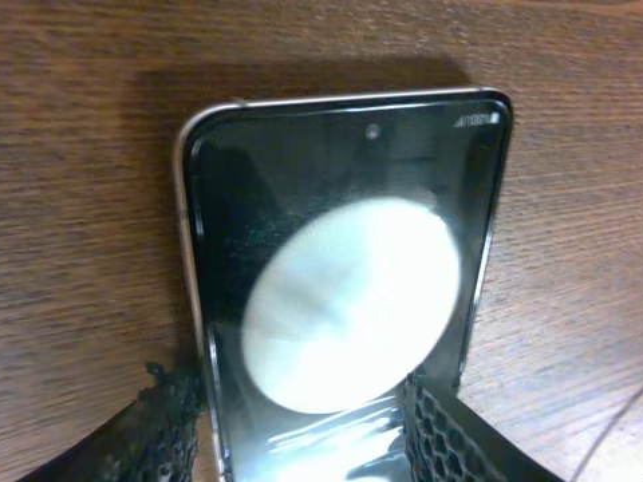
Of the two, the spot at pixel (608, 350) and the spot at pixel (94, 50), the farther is the spot at pixel (608, 350).
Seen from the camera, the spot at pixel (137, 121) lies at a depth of 7.1 cm.
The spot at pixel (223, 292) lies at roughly 7.7 cm from the camera.
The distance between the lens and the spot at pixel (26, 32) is 6.1 cm.
